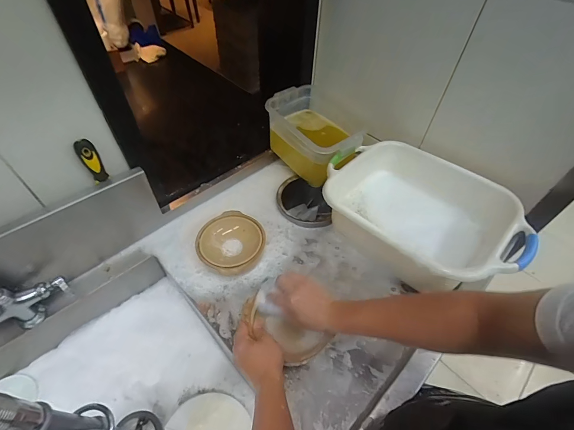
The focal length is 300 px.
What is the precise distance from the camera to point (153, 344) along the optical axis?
0.697m

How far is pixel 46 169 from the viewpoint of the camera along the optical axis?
0.558 metres

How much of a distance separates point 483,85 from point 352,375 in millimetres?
742

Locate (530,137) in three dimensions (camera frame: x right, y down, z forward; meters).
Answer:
(0.694, -0.222, 0.850)

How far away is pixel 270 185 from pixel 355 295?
40.6 centimetres

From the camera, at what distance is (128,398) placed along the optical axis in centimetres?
62.6

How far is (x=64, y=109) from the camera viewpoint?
1.704 feet

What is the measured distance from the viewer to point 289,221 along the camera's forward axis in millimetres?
805

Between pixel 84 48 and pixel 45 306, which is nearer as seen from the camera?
pixel 84 48

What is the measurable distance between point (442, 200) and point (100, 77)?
2.595ft

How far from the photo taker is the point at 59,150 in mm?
555

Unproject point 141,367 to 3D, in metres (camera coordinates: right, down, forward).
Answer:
(-0.328, 0.342, 0.669)

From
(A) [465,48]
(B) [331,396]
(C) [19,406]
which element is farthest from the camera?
(A) [465,48]

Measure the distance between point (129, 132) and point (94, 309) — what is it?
44.6 centimetres

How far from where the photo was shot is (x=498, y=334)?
0.388 m

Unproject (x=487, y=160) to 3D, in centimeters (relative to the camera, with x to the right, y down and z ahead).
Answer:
(60.3, -16.4, 89.5)

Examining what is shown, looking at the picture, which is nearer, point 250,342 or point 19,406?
point 19,406

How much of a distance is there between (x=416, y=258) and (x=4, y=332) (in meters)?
0.832

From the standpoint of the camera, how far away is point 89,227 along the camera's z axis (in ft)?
2.327

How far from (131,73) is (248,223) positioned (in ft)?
3.007

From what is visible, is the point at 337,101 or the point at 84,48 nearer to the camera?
the point at 84,48

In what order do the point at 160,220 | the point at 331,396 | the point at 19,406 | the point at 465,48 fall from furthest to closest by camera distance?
1. the point at 160,220
2. the point at 465,48
3. the point at 331,396
4. the point at 19,406

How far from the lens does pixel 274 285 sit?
602mm
